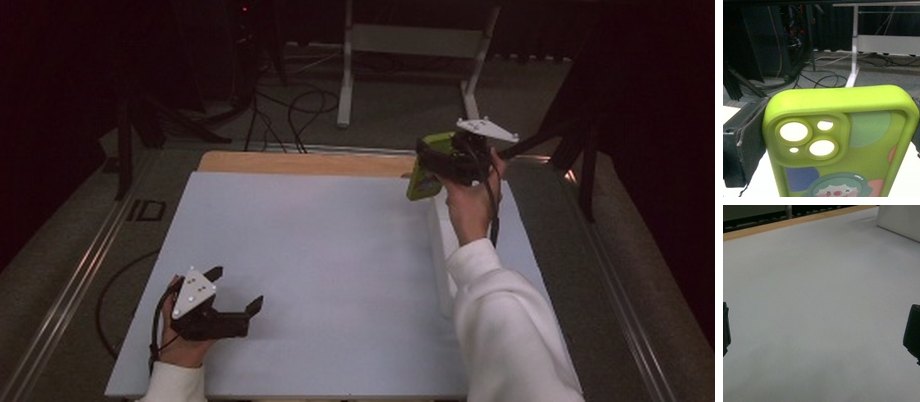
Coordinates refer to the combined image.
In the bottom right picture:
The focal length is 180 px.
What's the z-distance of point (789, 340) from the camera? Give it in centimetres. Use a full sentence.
Measured from the camera, point (789, 340) is 18.9 cm away.

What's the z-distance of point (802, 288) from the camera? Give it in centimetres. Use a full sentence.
Measured from the camera, point (802, 288) is 25.7 cm away.

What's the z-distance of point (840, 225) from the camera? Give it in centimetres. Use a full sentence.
Measured from the camera, point (840, 225) is 45.1 cm away.

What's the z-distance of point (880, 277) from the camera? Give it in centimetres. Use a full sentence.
Measured from the camera, point (880, 277) is 29.2 cm away.

